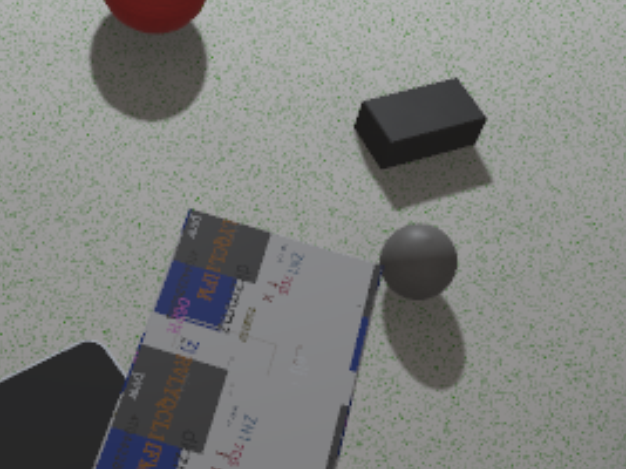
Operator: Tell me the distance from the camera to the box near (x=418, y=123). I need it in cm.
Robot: 66.9 cm, roughly.
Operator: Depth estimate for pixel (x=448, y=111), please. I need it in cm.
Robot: It's about 68.0 cm away.
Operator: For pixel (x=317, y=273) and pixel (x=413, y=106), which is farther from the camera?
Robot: That's pixel (x=413, y=106).
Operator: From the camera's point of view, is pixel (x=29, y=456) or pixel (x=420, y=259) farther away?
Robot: Pixel (x=420, y=259).
